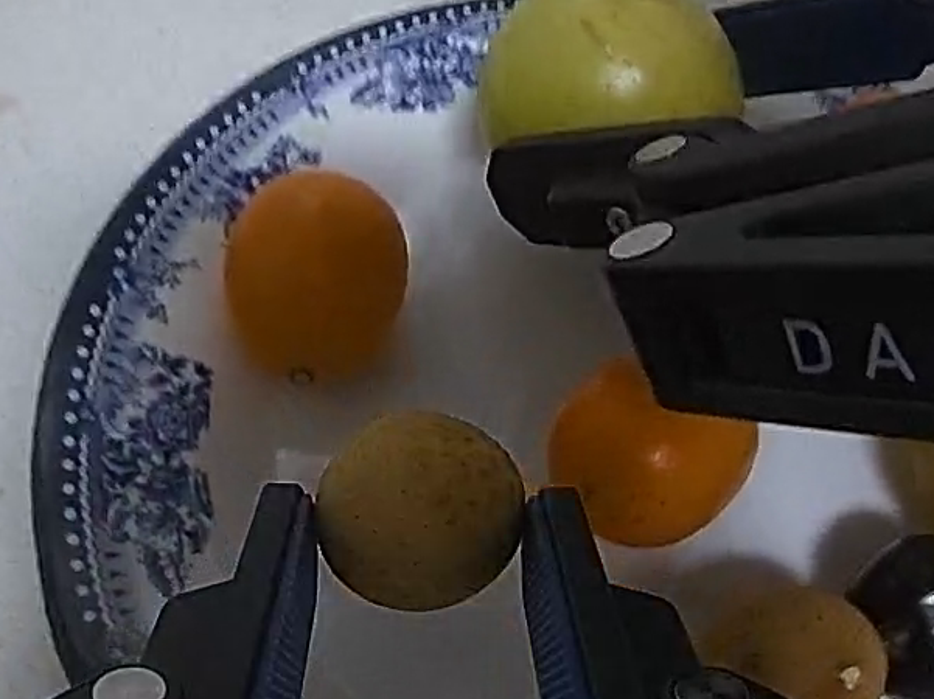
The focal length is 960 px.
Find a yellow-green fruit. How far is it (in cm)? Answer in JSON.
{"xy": [605, 47], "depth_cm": 15.2}
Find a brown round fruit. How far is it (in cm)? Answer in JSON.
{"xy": [804, 643], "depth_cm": 12.0}
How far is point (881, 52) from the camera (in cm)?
15.1
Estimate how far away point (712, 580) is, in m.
0.150
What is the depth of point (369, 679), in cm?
13.7
